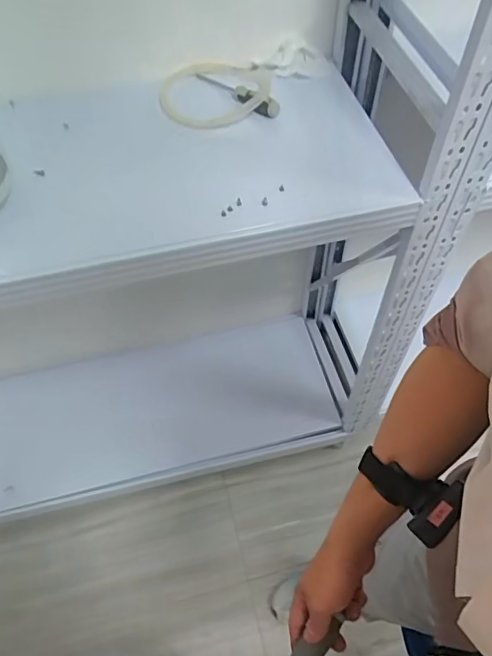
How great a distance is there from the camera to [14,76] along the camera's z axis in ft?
2.898

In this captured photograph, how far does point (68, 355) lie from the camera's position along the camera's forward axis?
162.3 centimetres

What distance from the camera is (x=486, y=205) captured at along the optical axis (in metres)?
0.791

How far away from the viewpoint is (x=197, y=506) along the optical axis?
143.7 cm

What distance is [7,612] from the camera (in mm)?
1295

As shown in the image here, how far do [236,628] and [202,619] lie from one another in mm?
90

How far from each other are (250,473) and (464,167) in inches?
41.31

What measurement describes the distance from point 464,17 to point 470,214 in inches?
17.92

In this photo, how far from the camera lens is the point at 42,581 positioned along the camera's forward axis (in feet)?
4.399

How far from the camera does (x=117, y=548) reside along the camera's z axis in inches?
53.42

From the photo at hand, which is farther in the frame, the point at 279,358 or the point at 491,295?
the point at 279,358

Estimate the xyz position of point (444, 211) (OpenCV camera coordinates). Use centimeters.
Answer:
(30.5, -17.6, 77.8)

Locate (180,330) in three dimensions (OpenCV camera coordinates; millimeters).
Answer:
(-208, 13, 1655)

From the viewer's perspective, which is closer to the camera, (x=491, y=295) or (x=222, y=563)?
(x=491, y=295)

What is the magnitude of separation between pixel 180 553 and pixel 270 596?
0.268 m

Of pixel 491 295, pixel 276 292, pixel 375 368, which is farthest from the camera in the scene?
pixel 276 292

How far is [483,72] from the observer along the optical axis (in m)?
0.596

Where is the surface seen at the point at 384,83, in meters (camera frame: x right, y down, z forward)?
(0.266, -0.462, 0.994)

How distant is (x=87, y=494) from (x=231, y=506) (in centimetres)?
39.5

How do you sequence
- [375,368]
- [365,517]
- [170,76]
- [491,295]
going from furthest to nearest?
[375,368], [170,76], [365,517], [491,295]

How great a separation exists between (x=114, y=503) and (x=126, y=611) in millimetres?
304

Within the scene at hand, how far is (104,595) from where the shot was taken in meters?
1.275

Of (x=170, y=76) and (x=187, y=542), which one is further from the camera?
(x=187, y=542)
